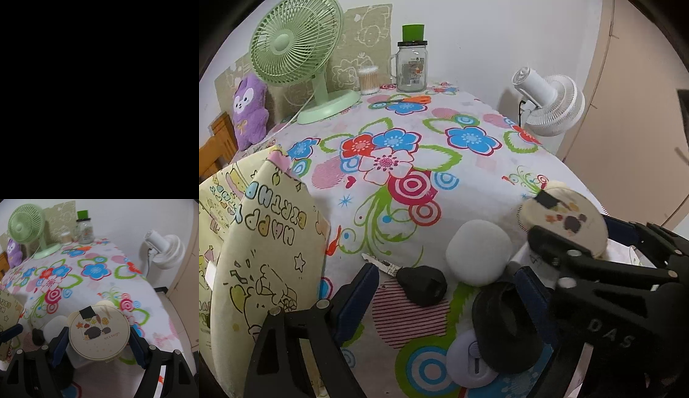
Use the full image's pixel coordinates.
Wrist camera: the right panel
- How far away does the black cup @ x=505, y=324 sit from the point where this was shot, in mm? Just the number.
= 100
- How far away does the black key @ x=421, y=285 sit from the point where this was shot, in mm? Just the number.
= 131
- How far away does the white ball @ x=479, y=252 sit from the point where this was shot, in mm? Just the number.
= 134
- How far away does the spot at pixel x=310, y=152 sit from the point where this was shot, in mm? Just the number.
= 232
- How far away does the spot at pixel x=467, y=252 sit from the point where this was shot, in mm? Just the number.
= 134
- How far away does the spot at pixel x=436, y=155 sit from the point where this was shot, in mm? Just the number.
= 229
